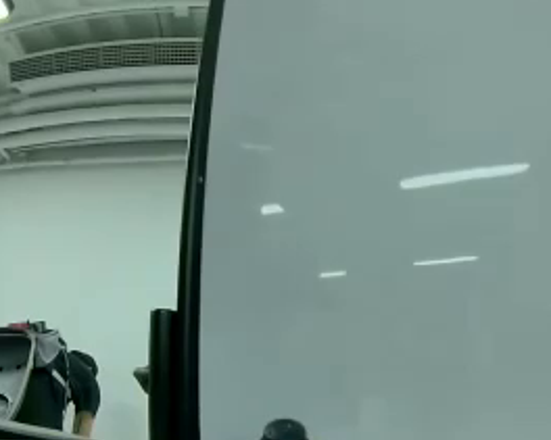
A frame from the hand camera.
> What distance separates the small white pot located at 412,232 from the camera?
This photo doesn't show any small white pot.
> Does pixel 504,274 appear closer to the camera than pixel 94,74 in this picture? Reply YES or NO.
YES.
> does pixel 268,234 exceed 360 mm in distance from the camera
Reply YES or NO.
NO.
> I want to know how far the glossy whiteboard located at 512,224 is from the camera.
Around 232 mm.
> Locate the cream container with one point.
I don't see any cream container in this image.
